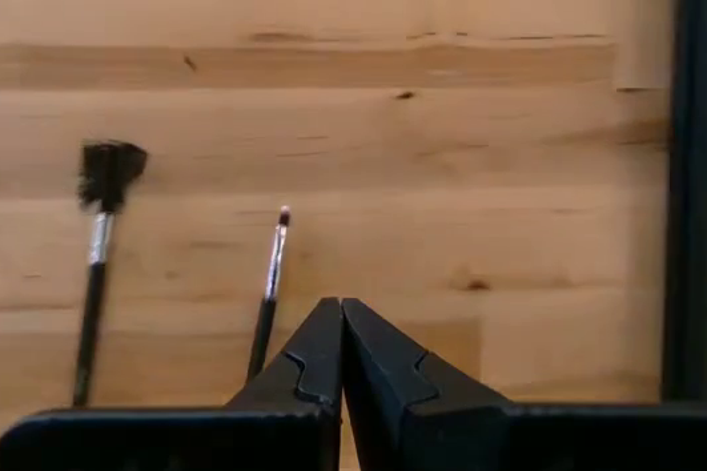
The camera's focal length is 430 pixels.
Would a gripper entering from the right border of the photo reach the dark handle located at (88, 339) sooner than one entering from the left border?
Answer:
No
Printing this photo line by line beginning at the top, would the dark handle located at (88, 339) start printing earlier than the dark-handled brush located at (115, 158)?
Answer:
No
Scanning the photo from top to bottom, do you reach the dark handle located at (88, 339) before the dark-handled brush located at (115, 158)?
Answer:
No
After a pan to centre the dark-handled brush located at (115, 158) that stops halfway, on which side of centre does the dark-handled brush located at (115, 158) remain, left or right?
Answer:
Left
